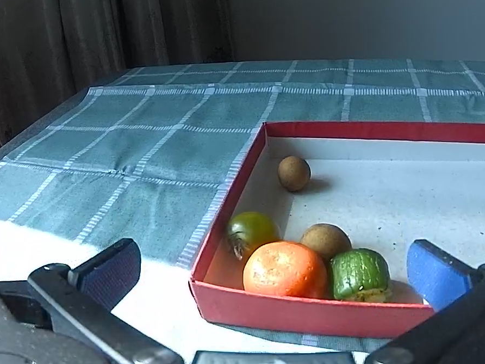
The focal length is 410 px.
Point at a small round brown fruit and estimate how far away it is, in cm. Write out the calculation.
Pixel: (295, 172)
Endpoints: (281, 161), (305, 185)
Span in pixels = √((305 − 281)² + (185 − 161)²) = 34 px
Actual span ≈ 2.6 cm
Distance from the camera = focal length × actual span ÷ span in pixels = 410 × 2.6 ÷ 34 = 31.4 cm
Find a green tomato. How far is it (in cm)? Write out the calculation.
Pixel: (250, 229)
Endpoints: (230, 242), (271, 219)
Span in pixels = √((271 − 230)² + (242 − 219)²) = 47 px
Actual span ≈ 2.8 cm
Distance from the camera = focal length × actual span ÷ span in pixels = 410 × 2.8 ÷ 47 = 24.4 cm
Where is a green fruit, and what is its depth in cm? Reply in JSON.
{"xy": [359, 273], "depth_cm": 19.6}
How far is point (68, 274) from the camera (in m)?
0.093
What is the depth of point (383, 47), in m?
1.185
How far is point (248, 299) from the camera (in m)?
0.187
